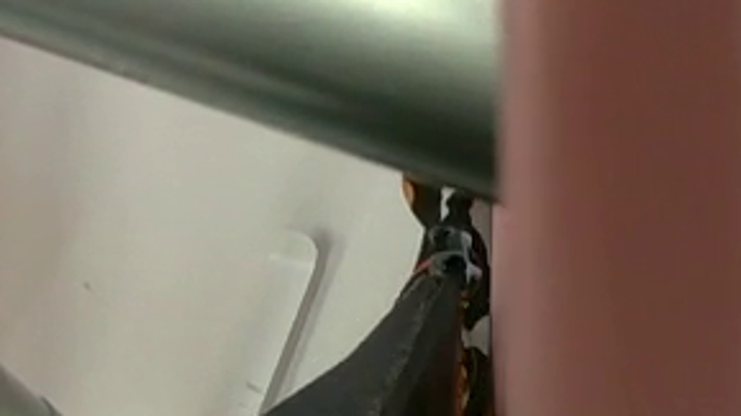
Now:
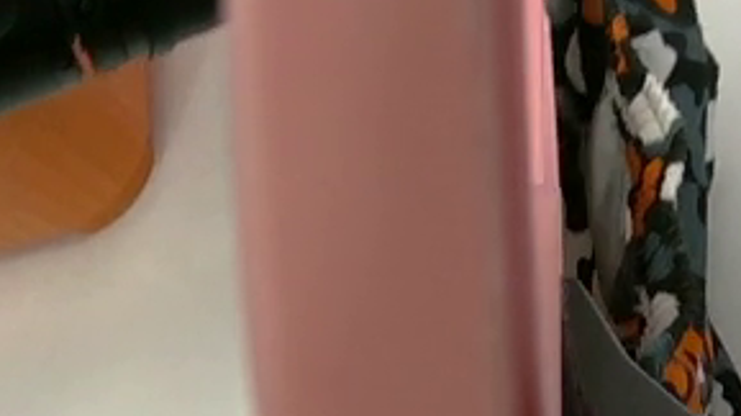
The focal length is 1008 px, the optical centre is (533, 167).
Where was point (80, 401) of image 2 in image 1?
out of view
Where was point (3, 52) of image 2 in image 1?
moved
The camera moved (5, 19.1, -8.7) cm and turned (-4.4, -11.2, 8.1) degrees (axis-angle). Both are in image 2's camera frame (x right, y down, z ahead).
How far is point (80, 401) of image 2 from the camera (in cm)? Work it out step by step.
Match in image 1: out of view, so can't triangulate
Depth ≈ 59.5 cm
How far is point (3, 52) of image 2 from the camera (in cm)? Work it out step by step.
Match in image 1: it moved, so can't triangulate
Depth ≈ 24.3 cm
